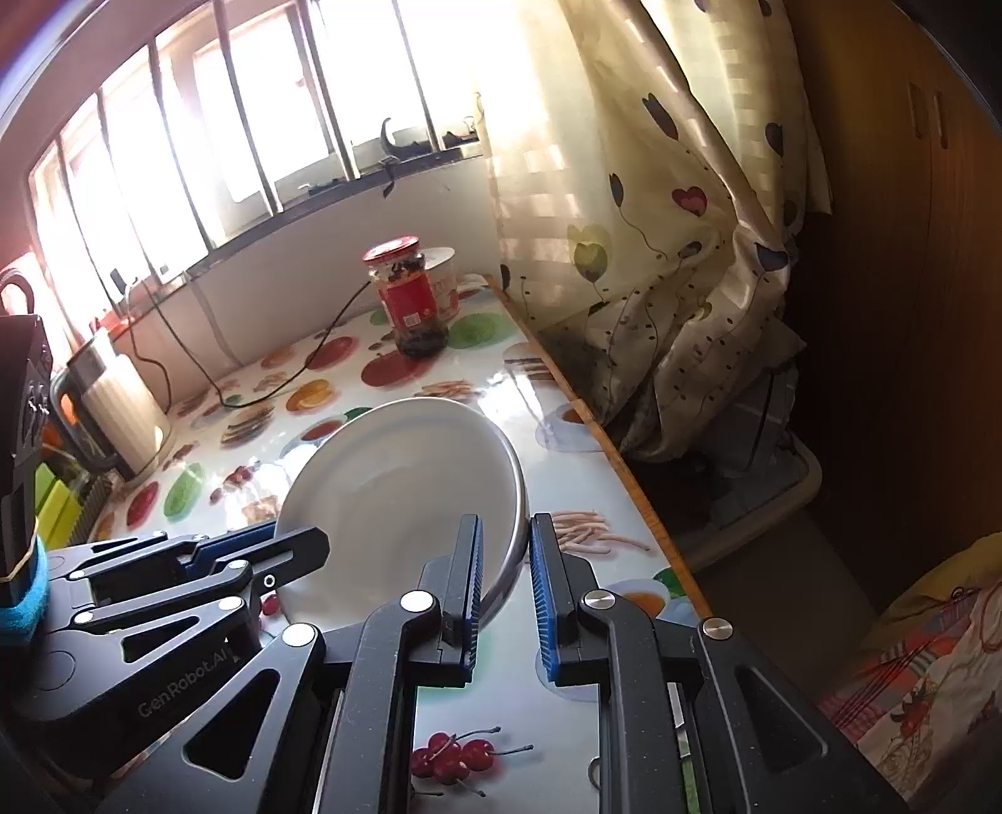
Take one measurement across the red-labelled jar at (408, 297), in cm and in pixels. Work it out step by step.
True span ≈ 5.8 cm
Endpoints: (383, 306), (433, 290)
Span in the image = sqrt((433 - 383)^2 + (306 - 290)^2) = 52 px
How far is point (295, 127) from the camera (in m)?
0.46
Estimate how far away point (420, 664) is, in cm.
6.5
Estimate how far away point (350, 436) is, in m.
0.17
